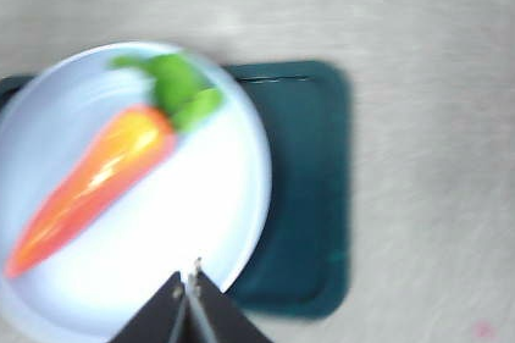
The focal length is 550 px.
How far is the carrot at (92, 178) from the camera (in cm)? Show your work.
Actual span ≈ 12.2 cm
Opposite edges: (17, 244), (164, 116)
Span in pixels = √((164 − 17)² + (244 − 116)²) = 195 px
Distance from the camera = focal length × actual span / span in pixels = 550 × 12.2 / 195 = 34.4 cm
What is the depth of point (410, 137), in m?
0.322
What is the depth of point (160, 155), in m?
0.335
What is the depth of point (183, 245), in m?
0.339
